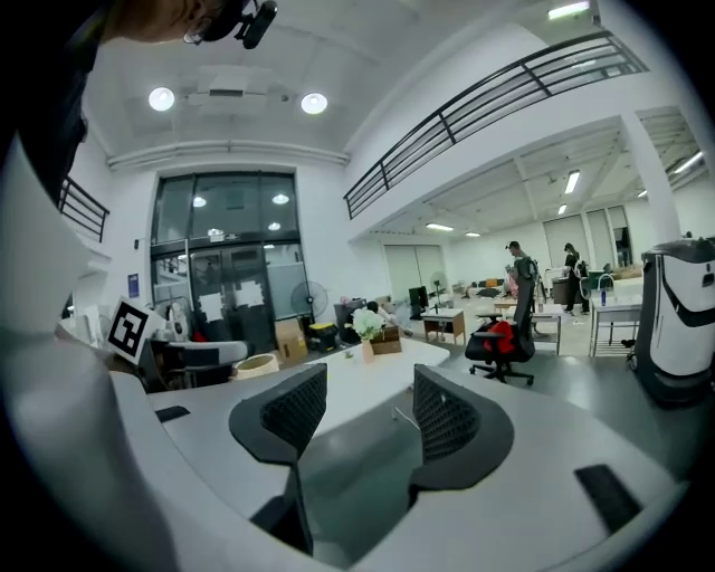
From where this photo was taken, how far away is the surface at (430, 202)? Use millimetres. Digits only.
3153
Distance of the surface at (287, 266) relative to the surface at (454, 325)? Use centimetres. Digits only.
365.3
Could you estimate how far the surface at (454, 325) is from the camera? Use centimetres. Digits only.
236.9
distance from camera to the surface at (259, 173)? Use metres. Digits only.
3.483
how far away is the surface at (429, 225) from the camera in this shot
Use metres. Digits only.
3.808
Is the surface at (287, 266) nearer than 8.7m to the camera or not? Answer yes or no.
Yes
